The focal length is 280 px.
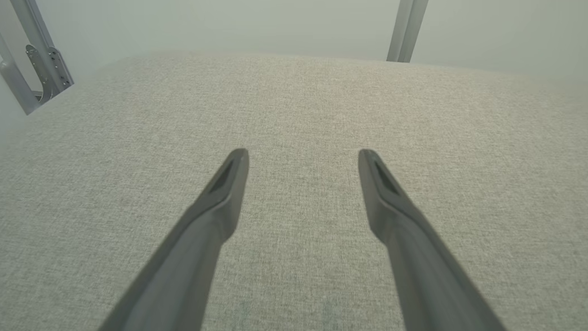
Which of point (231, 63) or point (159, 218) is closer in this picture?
point (159, 218)

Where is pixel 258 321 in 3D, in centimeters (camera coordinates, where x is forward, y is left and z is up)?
(15.2, 1.9, -8.3)

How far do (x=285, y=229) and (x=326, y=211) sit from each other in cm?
3.2

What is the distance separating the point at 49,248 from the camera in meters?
0.170

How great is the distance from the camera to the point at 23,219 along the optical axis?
0.600 feet

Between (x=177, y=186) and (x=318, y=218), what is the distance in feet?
0.347

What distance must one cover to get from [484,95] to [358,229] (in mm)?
263

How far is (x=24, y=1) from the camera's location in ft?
1.920

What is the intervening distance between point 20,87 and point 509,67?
123.8 cm

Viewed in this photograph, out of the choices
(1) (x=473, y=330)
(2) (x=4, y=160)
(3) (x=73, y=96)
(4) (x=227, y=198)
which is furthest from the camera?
(3) (x=73, y=96)

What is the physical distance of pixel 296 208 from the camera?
0.647ft

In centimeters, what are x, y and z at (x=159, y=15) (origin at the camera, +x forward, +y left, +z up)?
(63.3, 32.6, 36.3)

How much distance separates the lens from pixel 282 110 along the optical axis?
0.923 feet

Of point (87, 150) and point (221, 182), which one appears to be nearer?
point (221, 182)

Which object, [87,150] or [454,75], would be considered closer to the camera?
[87,150]

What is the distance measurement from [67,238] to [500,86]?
46.9cm

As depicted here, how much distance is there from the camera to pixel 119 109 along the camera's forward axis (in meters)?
0.277

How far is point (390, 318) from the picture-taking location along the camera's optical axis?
154mm

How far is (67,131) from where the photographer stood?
0.250 metres

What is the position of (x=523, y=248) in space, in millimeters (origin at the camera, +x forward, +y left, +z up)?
(181, -152, -55)

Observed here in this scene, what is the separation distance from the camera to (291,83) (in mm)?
325

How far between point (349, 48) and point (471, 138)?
0.534m

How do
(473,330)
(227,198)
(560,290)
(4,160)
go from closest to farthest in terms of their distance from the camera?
(473,330) < (227,198) < (560,290) < (4,160)
